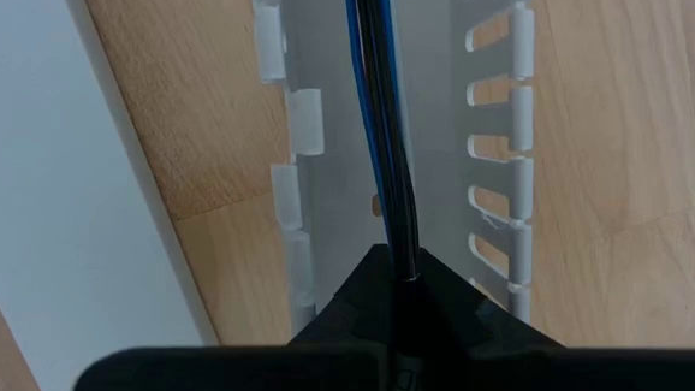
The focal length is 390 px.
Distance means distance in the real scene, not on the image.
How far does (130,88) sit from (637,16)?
6.18 inches

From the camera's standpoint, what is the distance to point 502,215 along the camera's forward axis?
126 millimetres

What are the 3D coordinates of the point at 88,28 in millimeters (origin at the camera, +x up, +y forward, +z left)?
(47, 111, 73)

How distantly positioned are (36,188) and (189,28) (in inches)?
2.59

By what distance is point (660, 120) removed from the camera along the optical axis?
0.12 meters

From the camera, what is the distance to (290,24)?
11.4 centimetres

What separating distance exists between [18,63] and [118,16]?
3.1 centimetres

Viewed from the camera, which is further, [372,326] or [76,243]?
[76,243]

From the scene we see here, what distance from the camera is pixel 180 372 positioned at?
1.44 inches

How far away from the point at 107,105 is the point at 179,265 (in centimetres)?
5.1

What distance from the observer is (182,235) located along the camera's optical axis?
0.12m

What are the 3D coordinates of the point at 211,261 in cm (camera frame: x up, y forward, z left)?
(-2.1, 12.5, 4.3)

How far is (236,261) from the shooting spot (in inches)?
4.93

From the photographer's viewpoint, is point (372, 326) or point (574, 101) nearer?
point (372, 326)

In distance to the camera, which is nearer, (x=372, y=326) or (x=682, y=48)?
(x=372, y=326)

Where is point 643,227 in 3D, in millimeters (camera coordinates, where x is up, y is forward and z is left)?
(-11, 129, -102)

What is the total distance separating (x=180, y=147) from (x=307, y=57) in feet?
0.15

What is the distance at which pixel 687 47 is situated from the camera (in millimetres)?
120

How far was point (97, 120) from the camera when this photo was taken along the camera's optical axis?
0.11 metres

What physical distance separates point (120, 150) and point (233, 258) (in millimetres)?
45

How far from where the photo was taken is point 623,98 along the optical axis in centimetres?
12.2
